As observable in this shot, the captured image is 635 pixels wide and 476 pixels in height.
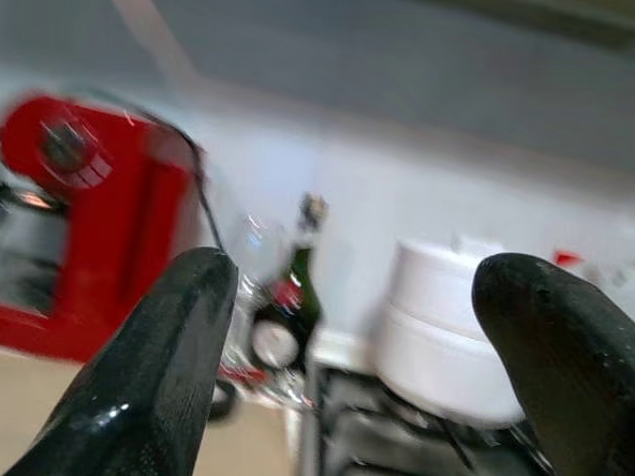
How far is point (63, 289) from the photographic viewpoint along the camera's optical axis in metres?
0.482

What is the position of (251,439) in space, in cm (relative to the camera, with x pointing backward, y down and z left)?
(-41.9, 19.6, 6.4)

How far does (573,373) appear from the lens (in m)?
0.068

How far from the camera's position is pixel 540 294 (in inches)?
3.03

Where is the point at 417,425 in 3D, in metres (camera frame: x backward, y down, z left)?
(-0.488, 0.213, -0.114)

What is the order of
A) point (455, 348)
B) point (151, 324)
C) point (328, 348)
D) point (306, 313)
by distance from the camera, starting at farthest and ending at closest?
1. point (328, 348)
2. point (306, 313)
3. point (455, 348)
4. point (151, 324)

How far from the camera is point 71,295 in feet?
1.579

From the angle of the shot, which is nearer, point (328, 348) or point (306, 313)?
point (306, 313)

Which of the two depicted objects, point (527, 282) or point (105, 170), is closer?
point (527, 282)

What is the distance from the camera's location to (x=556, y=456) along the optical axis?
72 mm

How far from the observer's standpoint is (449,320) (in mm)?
461

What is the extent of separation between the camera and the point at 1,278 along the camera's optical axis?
1.882 feet

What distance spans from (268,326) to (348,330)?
170 millimetres

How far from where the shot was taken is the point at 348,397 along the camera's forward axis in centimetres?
53.6

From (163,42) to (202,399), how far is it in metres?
0.729

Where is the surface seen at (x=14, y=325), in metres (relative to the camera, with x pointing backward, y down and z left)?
(-0.479, 0.097, 0.336)

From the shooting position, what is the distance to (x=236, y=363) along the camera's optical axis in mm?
553

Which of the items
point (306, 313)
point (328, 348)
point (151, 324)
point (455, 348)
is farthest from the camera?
point (328, 348)

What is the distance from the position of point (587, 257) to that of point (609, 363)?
79.3 centimetres

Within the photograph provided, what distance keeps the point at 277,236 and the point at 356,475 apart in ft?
1.007

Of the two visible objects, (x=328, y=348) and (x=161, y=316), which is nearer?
(x=161, y=316)

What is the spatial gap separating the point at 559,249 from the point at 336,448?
539mm

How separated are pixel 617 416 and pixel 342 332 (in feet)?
2.135
